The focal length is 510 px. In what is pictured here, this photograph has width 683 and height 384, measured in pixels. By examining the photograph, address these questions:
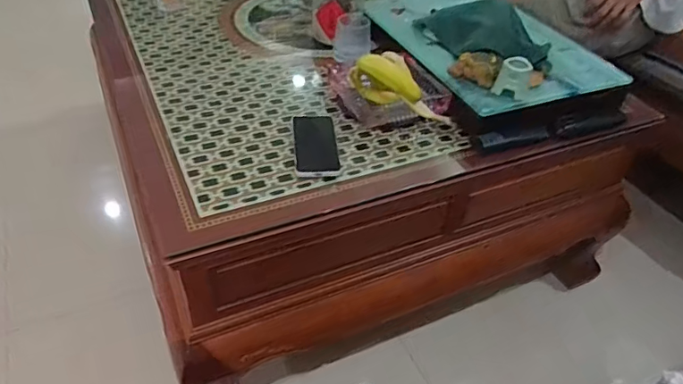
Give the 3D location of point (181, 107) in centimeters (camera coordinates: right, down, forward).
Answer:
(-28.5, -15.1, 92.6)

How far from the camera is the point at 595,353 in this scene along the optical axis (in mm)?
1196

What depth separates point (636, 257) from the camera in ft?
4.064

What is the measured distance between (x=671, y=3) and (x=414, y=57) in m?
0.676

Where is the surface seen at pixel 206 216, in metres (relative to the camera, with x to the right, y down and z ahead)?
(-0.192, 0.035, 0.729)

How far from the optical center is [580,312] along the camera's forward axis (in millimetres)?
1233

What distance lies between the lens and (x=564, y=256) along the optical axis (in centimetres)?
123.8

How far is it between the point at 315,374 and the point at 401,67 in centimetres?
65.1

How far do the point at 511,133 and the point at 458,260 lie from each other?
32.3cm

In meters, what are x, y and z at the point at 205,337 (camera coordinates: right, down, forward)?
(-0.214, 0.228, 0.800)

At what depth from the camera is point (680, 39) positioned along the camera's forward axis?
4.637ft

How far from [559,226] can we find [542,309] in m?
0.286

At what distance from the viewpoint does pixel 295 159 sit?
81.6 cm

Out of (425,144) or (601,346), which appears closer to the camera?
(425,144)

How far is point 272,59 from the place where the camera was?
1081 millimetres

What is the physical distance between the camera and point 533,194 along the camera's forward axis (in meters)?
1.046

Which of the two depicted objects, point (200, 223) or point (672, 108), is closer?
point (200, 223)

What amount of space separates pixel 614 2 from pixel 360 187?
847mm

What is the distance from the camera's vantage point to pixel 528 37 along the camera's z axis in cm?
101.7

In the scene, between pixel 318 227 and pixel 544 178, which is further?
pixel 544 178

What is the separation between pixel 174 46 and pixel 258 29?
193mm

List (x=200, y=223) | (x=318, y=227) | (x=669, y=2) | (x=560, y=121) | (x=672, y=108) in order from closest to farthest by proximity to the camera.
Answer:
(x=200, y=223)
(x=318, y=227)
(x=560, y=121)
(x=669, y=2)
(x=672, y=108)

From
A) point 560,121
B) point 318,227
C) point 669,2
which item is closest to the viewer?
point 318,227
